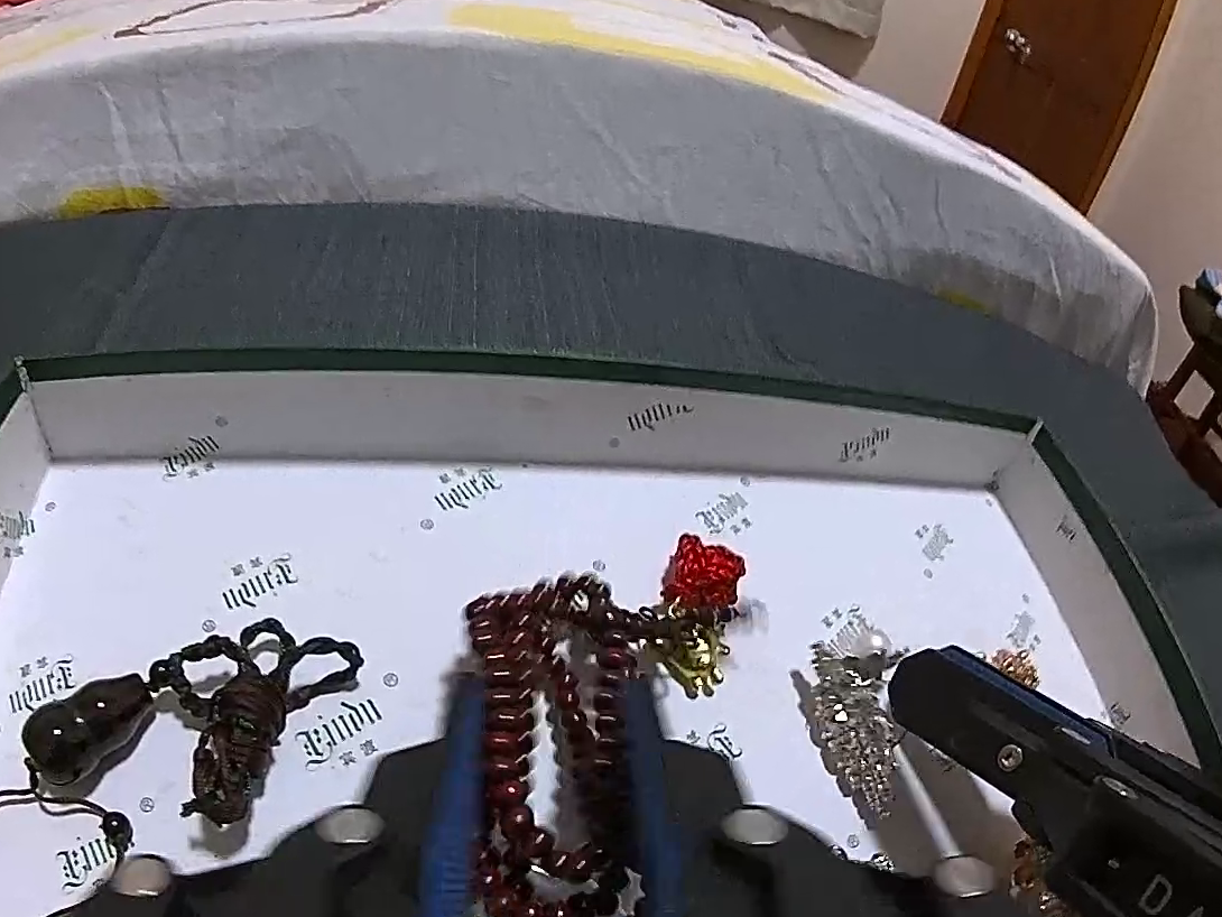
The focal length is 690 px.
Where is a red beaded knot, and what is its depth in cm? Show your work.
Pixel: (706, 568)
Endpoints: (667, 565), (737, 588)
Size in pixels = sqrt((737 - 667)**2 + (588 - 565)**2) = 74 px
Real size ~ 1.8 cm
Distance from the camera = focal length * real size / size in pixels = 690 * 1.8 / 74 = 16.8 cm
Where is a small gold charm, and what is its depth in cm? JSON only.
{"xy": [695, 658], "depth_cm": 15.4}
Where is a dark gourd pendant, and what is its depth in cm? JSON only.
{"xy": [85, 729], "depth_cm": 10.6}
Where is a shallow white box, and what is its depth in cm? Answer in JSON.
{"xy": [127, 520], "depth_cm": 15.2}
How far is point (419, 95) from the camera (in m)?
0.316
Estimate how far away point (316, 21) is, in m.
0.331
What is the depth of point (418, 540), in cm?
16.6
